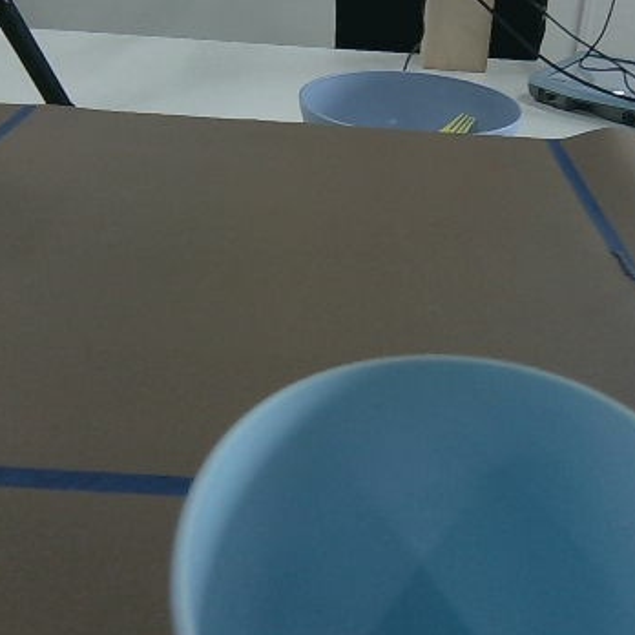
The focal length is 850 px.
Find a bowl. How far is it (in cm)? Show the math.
Pixel: (380, 97)
Edges: (300, 94), (518, 107)
Size in the image = √((518 − 300)² + (107 − 94)²) = 218 px
Physical size ≈ 19.6 cm
Distance from the camera = focal length × physical size ÷ size in the image = 850 × 19.6 ÷ 218 = 76.4 cm
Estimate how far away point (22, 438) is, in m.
0.307
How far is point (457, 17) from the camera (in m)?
1.192
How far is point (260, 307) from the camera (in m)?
0.401
